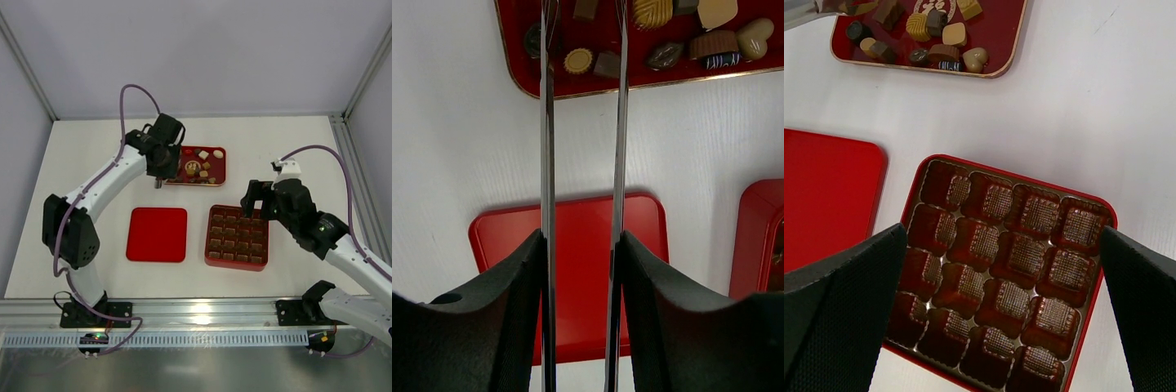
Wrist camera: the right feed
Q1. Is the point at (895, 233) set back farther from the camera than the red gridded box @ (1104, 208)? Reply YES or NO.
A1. NO

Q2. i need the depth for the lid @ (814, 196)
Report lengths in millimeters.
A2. Around 408mm

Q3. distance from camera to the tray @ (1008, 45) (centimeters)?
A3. Around 34.9cm

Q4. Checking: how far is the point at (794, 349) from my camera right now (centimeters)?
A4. Around 7.6cm

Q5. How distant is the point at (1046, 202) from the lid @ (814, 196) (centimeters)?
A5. Around 28.5cm

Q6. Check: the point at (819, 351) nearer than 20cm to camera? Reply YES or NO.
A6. YES

